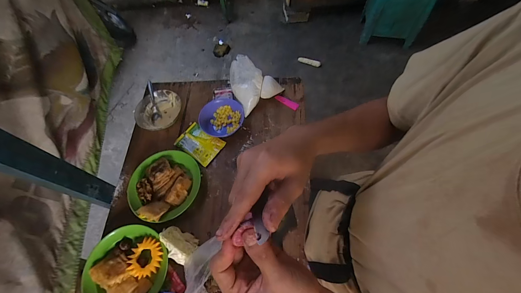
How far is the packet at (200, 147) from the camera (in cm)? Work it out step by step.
Edges: (183, 132), (216, 156)
Actual span: about 13.3 cm
Span in pixels = sqrt((216 - 183)^2 + (156 - 132)^2) = 41 px
Focal length: about 240 px
Depth = focal length * actual span / span in pixels = 240 * 13.3 / 41 = 77.9 cm
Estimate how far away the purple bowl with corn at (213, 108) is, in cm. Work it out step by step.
Edges: (198, 117), (244, 117)
Actual span: about 15.7 cm
Span in pixels = 244 - 198 = 46 px
Depth = focal length * actual span / span in pixels = 240 * 15.7 / 46 = 81.9 cm
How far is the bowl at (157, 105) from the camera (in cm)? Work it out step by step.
Edges: (167, 89), (147, 130)
Actual span: about 15.9 cm
Span in pixels = sqrt((167 - 147)^2 + (130 - 89)^2) = 46 px
Depth = focal length * actual span / span in pixels = 240 * 15.9 / 46 = 83.0 cm
